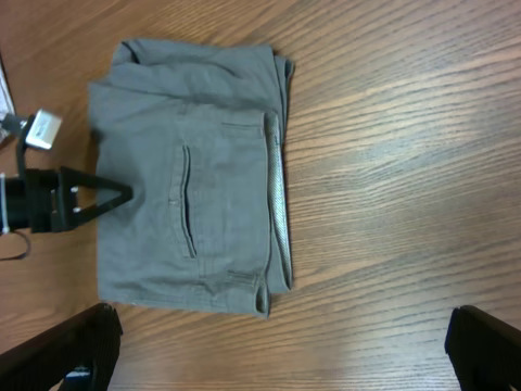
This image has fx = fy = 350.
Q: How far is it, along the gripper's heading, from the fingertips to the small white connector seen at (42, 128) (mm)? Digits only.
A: 289
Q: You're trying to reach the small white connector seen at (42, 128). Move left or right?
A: left
